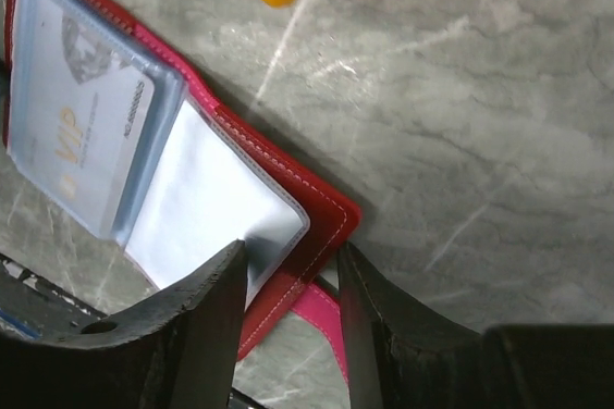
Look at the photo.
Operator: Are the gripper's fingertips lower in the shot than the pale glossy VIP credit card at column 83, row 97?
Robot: Yes.
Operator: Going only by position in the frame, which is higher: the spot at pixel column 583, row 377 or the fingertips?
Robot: The fingertips.
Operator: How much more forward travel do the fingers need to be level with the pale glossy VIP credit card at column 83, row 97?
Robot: 2in.
